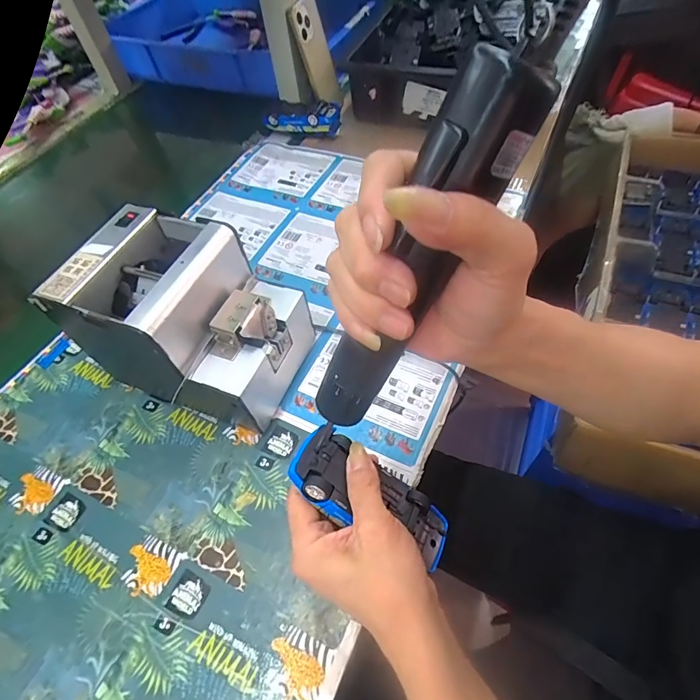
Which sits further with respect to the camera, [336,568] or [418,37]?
[418,37]

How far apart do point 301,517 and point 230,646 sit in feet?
0.39

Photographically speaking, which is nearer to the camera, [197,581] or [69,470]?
[197,581]

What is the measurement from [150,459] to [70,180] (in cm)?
105.9

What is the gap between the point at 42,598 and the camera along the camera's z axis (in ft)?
1.12

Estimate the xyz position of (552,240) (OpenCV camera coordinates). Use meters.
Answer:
(0.472, -0.255, 0.967)

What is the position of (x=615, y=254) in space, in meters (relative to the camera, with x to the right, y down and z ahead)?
(0.362, -0.131, 0.566)

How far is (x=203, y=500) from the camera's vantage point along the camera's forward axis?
14.74 inches

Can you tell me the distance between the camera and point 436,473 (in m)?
0.57

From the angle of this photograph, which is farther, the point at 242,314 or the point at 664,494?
the point at 664,494

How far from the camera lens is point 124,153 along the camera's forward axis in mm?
1076

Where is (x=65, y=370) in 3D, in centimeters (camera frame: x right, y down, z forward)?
(-32.6, 2.3, 47.5)

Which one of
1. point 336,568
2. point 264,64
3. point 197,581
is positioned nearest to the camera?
point 336,568

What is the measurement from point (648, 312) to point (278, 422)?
1.681ft

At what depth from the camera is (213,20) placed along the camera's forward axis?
1128 millimetres

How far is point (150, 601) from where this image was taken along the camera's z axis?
0.33m

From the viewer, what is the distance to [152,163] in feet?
3.59

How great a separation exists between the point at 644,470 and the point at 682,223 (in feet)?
1.37

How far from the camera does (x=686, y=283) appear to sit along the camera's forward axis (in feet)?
1.90

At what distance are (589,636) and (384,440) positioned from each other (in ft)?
0.91

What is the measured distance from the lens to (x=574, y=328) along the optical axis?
10.36 inches

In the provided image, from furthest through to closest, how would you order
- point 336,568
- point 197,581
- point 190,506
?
point 190,506, point 197,581, point 336,568

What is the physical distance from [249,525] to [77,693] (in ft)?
0.53
